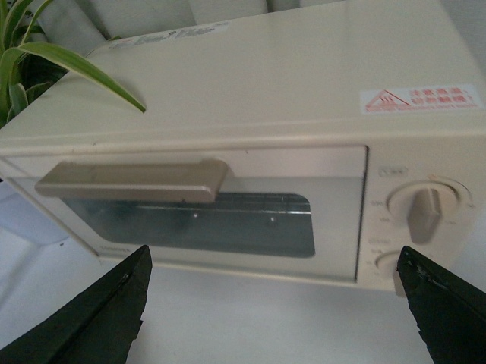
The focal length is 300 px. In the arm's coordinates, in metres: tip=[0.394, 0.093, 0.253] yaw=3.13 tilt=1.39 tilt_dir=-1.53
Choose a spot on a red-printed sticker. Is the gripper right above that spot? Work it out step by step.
Red-printed sticker: pixel (421, 99)
Where the gripper would land: (275, 280)
Gap right in the picture: about 0.088 m
Gap up in the picture: about 0.092 m
Picture right, in the arm's axes = (cos(yaw), sin(yaw)) = (cos(3.13), sin(3.13)) = (-1.000, 0.012)
Picture up, in the arm's axes = (-sin(yaw), cos(yaw)) = (-0.012, -1.000)
Move = gap right * picture right + gap up * picture up = 0.088 * (-1.000, 0.012) + 0.092 * (-0.012, -1.000) = (-0.089, -0.091) m
Goal = tip + move = (0.394, 0.093) + (-0.089, -0.091) = (0.305, 0.002) m
Length of the move = sqrt((-0.089)^2 + (-0.091)^2) = 0.127 m
Lined up (within 0.02 m)? 0.127 >= 0.02, so no
